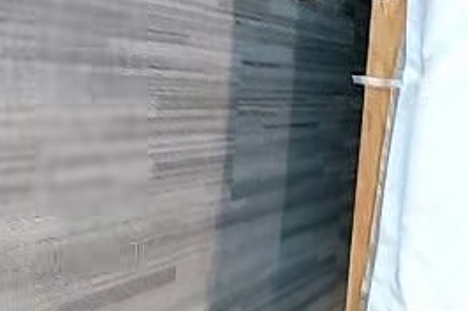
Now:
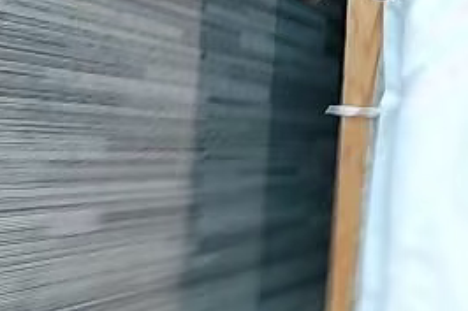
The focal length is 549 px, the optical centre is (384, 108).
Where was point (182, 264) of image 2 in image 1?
[220, 207]
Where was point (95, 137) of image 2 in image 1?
[148, 98]
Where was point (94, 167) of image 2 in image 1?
[148, 124]
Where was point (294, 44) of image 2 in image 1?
[315, 8]
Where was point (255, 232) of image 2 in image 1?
[280, 180]
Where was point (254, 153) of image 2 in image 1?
[279, 110]
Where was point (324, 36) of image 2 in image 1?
out of view
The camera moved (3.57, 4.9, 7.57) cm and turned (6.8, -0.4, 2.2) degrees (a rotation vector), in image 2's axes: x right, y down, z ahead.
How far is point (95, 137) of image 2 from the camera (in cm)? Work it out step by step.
In image 1: (148, 98)
Lens distortion: small
Without the rotation = (148, 98) rotated by (-6.8, 0.4, -2.2) degrees = (152, 172)
Disparity in x = 152 - 95 = 57 px
Pixels from centre = 152 - 384 = -232 px
Depth = (focal length · move right - pixels from centre · move ahead) / disparity = (549 · 3.57 - (-232) · 7.57) / 57 = (1959.93 - (-1756.24)) / 57 = 3716.17 / 57 = 65.2 cm
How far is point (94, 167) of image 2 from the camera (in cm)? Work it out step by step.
In image 1: (148, 124)
Lens distortion: small
Without the rotation = (148, 124) rotated by (-6.8, 0.4, -2.2) degrees = (152, 199)
Disparity in x = 152 - 94 = 58 px
Pixels from centre = 152 - 384 = -232 px
Depth = (focal length · move right - pixels from centre · move ahead) / disparity = (549 · 3.57 - (-232) · 7.57) / 58 = (1959.93 - (-1756.24)) / 58 = 3716.17 / 58 = 64.1 cm
